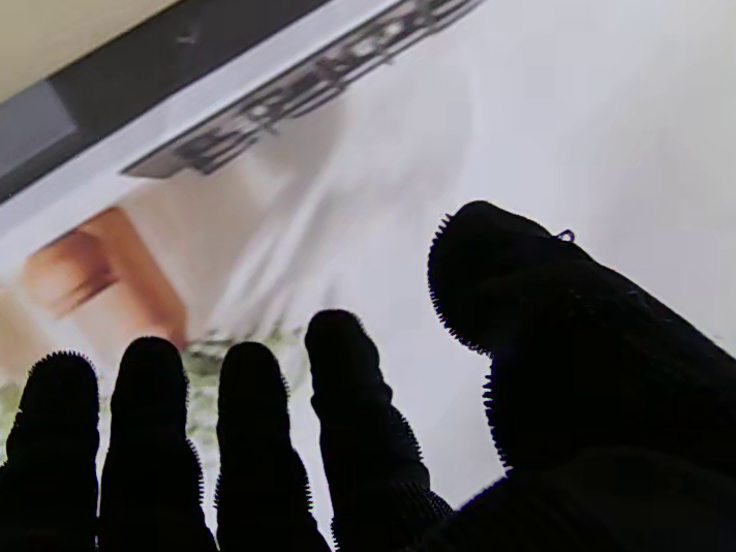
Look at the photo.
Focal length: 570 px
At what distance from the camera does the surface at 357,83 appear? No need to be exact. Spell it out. fifty-two centimetres
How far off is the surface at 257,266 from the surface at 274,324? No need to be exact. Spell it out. six centimetres
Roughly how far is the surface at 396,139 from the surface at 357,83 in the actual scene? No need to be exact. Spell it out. six centimetres
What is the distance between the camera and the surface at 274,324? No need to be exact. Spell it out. fifty-three centimetres
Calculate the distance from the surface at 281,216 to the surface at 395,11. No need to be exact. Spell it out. twenty-two centimetres
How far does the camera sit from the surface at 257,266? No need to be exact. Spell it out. fifty-two centimetres
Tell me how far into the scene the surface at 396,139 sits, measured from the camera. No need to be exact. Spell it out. fifty-four centimetres
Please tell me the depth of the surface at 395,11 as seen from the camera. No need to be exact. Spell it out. fifty-three centimetres
